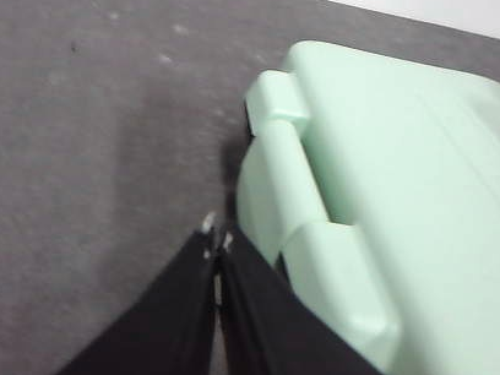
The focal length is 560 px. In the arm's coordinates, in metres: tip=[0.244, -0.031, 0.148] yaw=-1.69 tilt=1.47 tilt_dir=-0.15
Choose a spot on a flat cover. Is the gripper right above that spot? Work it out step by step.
Flat cover: at (429, 205)
Spot straight below the gripper: below the picture
Offset right in the picture ≈ 0.098 m
Offset up in the picture ≈ 0.090 m
Picture right, in the arm's axes = (cos(yaw), sin(yaw)) = (cos(-1.69), sin(-1.69)) = (-0.119, -0.993)
Picture up, in the arm's axes = (-sin(yaw), cos(yaw)) = (0.993, -0.119)
Move = offset right × picture right + offset up × picture up = 0.098 × (-0.119, -0.993) + 0.090 × (0.993, -0.119) = (0.078, -0.108) m
Target = tip + move = (0.244, -0.031) + (0.078, -0.108) = (0.322, -0.139) m
Length of the move = √(0.078² + (-0.108)²) = 0.133 m
Lined up (within 0.02 m)? 0.133 ≥ 0.02, so no
